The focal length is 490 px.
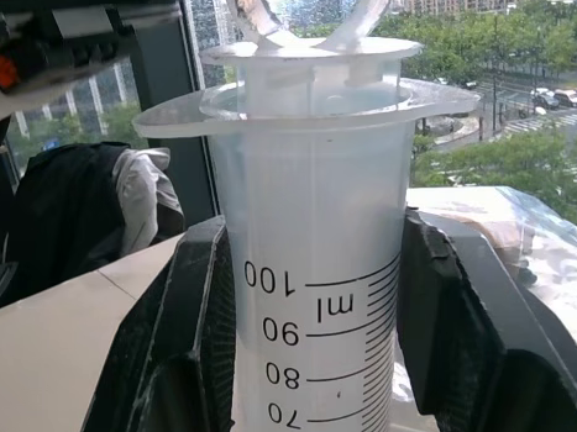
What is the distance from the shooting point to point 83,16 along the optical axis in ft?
0.405

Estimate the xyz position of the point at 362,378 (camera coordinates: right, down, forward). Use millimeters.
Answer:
(14, 30, 93)

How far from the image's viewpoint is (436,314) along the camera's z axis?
7.4 cm

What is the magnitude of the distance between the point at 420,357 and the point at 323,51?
2.01 inches

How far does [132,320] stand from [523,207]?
0.425m

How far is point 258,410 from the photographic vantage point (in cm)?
9.4

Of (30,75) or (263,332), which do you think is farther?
(30,75)

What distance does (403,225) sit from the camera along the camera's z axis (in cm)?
8.9

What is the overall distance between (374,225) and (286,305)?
20mm

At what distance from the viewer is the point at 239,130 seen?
0.244 feet

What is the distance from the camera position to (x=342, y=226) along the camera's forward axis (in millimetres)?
77

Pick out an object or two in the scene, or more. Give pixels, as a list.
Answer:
- large clear plastic syringe (310, 314)

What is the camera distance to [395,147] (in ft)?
0.252

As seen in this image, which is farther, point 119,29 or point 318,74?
point 119,29

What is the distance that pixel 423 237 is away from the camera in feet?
0.266

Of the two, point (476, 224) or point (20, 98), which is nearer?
point (20, 98)

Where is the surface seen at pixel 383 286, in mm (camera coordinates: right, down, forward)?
(16, 12, 86)

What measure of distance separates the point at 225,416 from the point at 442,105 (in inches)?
2.24
